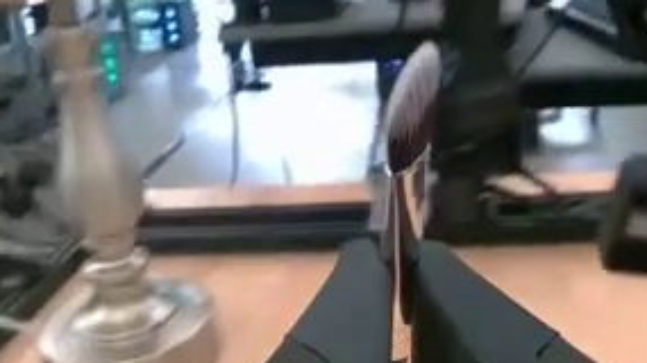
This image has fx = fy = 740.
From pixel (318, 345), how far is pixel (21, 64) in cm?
About 509.4cm
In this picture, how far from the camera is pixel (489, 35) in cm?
About 60.7cm
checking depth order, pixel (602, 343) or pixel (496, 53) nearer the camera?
Pixel (602, 343)
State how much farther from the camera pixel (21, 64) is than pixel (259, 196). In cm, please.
About 389.1cm
